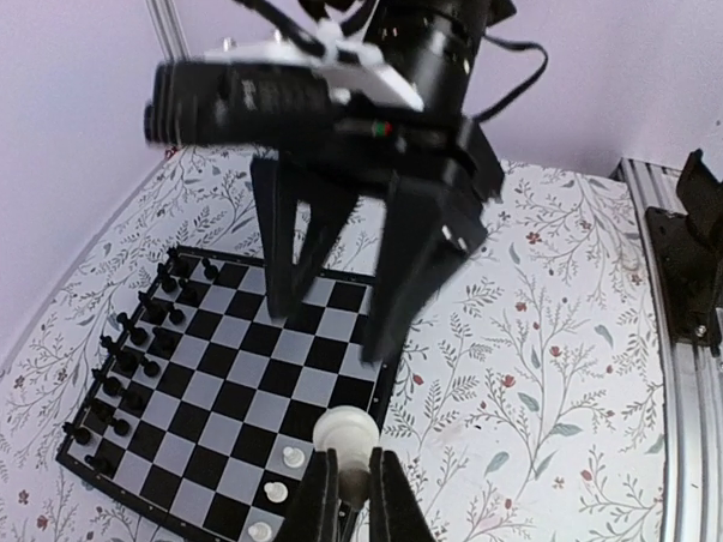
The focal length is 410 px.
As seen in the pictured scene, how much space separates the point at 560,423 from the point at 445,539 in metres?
0.133

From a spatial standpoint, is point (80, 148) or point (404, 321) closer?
point (404, 321)

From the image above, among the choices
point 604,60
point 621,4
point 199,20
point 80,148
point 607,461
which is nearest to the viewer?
point 607,461

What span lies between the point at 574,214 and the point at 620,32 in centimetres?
25.4

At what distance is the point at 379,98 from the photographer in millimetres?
145

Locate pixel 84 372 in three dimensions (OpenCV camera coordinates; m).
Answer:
(-0.299, 0.112, 0.365)

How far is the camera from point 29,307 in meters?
0.427

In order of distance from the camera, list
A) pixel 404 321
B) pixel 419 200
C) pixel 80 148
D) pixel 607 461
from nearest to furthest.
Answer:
1. pixel 419 200
2. pixel 404 321
3. pixel 607 461
4. pixel 80 148

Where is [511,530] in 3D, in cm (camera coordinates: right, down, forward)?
(11.3, 19.5, 25.2)

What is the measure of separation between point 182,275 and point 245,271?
0.245 ft

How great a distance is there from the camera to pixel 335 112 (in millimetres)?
117

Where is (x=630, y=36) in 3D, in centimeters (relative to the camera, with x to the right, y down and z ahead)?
(35.2, -30.1, 39.2)

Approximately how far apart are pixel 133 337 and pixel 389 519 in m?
0.374

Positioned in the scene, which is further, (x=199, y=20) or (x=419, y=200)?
(x=199, y=20)

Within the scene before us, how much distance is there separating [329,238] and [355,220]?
0.265m

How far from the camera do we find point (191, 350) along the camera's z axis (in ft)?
1.172

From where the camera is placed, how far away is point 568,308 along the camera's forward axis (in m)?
0.371

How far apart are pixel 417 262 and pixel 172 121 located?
9.3 cm

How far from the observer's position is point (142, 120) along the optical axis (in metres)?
0.570

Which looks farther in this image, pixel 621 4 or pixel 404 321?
pixel 621 4

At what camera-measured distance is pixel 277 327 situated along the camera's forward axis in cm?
36.8

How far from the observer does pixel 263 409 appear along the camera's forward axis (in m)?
0.317

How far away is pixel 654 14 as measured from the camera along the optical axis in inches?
14.09
